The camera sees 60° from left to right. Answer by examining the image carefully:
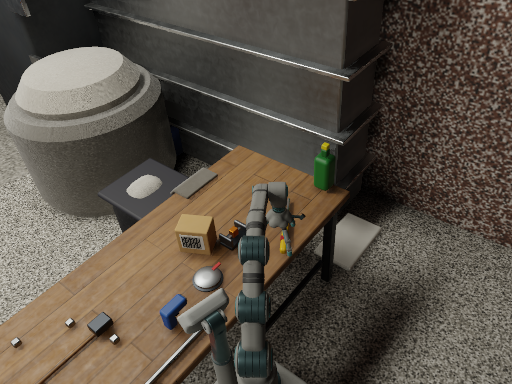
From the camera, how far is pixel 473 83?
268.4cm

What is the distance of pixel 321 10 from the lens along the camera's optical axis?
249.1 cm

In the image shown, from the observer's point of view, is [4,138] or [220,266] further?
[4,138]

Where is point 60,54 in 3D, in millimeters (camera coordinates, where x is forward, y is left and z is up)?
(3597, 1582, 1113)

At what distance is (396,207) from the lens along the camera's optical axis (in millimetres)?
3546

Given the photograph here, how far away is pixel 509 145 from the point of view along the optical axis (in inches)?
108.47

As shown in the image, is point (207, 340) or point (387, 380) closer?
point (207, 340)

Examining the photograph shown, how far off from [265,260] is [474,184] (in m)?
2.182

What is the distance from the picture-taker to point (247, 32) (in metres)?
2.925

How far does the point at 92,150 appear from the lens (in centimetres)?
323.2

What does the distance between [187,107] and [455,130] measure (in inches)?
83.79

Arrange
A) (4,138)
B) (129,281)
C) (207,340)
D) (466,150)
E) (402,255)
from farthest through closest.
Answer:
1. (4,138)
2. (402,255)
3. (466,150)
4. (129,281)
5. (207,340)

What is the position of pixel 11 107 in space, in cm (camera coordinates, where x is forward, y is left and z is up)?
(340.2, 187.2, 64.7)

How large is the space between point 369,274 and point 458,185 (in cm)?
89.7

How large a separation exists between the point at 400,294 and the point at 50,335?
2.097 meters

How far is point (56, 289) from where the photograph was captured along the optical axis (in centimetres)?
215.6

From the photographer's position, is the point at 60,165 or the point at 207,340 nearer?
the point at 207,340

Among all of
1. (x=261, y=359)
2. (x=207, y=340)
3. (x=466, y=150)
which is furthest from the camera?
(x=466, y=150)

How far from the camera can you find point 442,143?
303.9cm

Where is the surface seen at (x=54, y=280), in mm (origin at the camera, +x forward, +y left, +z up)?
(3201, 1452, -638)

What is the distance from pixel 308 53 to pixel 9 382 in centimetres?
227.8

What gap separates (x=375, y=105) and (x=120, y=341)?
227.1 cm

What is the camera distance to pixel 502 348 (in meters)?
2.606
